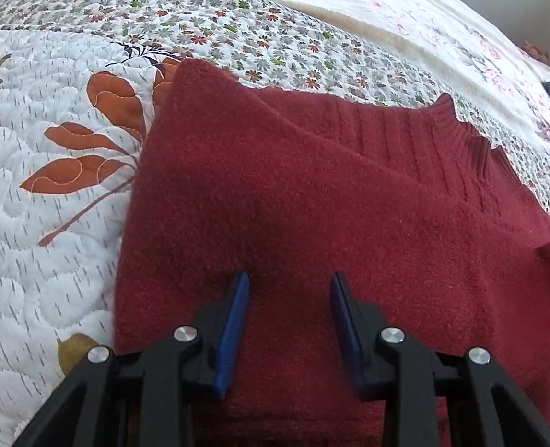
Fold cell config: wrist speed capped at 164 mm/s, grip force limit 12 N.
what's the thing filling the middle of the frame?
a dark red knit garment

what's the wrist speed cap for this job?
The wrist speed is capped at 164 mm/s.

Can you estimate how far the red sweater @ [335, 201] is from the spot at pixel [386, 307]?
Roughly 0.057 meters.

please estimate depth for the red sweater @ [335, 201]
The camera is 0.142 meters from the red sweater @ [335, 201].

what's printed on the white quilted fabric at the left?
It has rusty brown leaf shapes on a stem.

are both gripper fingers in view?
Yes, both fingers are visible at the bottom of the photo.

